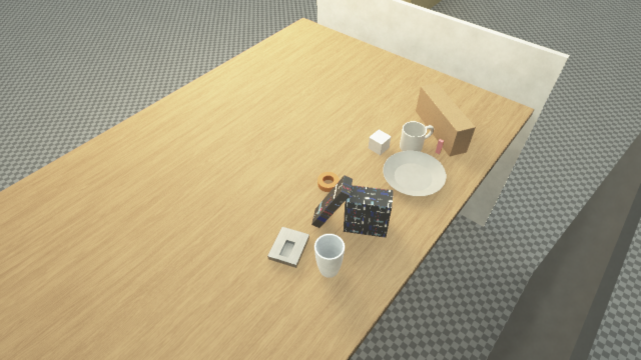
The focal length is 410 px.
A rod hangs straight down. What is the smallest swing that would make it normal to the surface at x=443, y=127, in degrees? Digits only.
90
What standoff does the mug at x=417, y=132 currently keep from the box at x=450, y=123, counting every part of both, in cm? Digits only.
1.6
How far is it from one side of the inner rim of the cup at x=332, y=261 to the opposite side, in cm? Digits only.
6.1
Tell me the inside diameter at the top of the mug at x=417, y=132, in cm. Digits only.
6.6
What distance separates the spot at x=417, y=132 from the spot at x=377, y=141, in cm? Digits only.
14.0
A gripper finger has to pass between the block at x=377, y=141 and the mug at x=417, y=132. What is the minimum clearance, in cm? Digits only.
3.2
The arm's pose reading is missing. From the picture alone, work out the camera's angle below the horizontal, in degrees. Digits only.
48
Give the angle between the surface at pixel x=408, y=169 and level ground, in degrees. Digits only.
0
